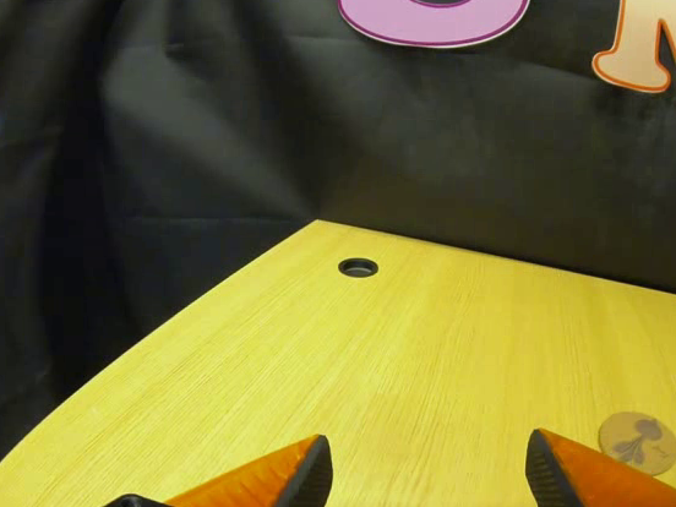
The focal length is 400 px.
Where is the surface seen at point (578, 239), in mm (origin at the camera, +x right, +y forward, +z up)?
(359, 511, 29)

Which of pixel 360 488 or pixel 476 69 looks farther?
pixel 476 69

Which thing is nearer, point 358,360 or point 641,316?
point 358,360

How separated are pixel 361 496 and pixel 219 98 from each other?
0.620m

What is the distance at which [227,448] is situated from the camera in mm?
256

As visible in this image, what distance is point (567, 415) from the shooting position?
27.5 centimetres

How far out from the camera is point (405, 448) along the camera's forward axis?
0.256 m

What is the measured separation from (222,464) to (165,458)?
4.7 centimetres

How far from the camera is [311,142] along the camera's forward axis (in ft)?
1.964

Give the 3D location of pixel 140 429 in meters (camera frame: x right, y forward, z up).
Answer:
(-0.173, 0.264, -0.154)

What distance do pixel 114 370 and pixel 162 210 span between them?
0.382 meters

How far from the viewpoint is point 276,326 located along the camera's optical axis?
0.399m

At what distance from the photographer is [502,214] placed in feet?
1.788

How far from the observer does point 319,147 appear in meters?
0.600

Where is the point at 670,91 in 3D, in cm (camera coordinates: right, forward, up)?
(43.8, 35.6, 27.7)

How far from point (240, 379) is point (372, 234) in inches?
14.54

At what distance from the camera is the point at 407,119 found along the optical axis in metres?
0.532

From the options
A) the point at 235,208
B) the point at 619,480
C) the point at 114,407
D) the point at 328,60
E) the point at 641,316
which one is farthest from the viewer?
the point at 235,208

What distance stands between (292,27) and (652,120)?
556 mm

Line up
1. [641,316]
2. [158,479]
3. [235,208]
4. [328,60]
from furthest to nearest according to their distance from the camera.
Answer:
[235,208], [328,60], [641,316], [158,479]

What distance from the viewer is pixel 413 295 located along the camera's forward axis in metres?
0.459

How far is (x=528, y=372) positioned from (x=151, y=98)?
71.1 cm
